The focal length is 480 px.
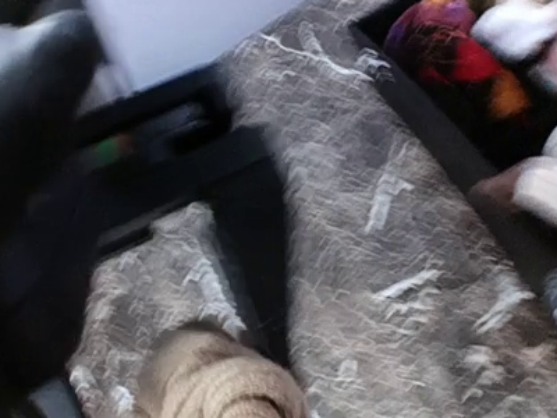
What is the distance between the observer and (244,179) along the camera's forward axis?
0.343ft

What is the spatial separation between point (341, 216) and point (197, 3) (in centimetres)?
39.7

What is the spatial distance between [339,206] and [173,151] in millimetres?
277

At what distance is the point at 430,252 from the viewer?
0.312m

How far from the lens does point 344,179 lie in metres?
0.386

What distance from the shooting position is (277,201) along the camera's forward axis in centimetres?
10.8

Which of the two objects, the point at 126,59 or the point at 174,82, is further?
the point at 126,59

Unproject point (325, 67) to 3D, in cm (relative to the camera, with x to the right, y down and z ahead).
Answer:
(5.0, -14.9, 49.0)

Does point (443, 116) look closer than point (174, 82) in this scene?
No

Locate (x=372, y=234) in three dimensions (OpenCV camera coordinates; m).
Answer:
(0.068, 0.019, 0.342)

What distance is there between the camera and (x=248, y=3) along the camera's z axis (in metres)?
0.619

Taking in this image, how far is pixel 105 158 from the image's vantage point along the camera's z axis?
102 mm

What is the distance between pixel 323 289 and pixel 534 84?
209 mm

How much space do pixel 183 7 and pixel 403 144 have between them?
381mm

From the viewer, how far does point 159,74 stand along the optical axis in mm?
642

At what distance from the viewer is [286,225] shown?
110mm

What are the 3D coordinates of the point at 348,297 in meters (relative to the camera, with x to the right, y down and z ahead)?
(0.048, 0.060, 0.321)

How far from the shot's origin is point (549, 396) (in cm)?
22.2

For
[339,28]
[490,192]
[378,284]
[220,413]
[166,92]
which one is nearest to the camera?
[220,413]

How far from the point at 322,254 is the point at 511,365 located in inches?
6.29

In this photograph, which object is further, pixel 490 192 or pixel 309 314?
pixel 309 314

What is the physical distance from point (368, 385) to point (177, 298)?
0.602ft

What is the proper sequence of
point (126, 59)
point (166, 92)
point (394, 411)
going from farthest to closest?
point (126, 59) > point (394, 411) > point (166, 92)
